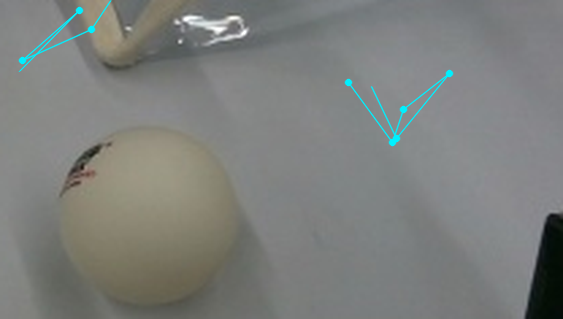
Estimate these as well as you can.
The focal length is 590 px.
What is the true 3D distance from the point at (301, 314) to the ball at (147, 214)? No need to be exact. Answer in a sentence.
The estimated distance from the ball at (147, 214) to the point at (301, 314) is 5 centimetres.

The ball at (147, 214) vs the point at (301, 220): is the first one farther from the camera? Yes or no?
No

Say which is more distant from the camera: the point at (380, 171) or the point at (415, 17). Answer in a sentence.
Given the point at (380, 171) and the point at (415, 17), the farther one from the lens is the point at (415, 17).

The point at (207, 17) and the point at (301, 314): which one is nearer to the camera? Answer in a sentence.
Of the point at (207, 17) and the point at (301, 314), nearest the camera position is the point at (301, 314).

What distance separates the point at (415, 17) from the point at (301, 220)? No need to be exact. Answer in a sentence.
A string stretched from the point at (415, 17) to the point at (301, 220) would measure 9 centimetres.

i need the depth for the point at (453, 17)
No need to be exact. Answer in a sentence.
By my estimate, the point at (453, 17) is 21 centimetres from the camera.

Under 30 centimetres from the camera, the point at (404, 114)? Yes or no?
Yes

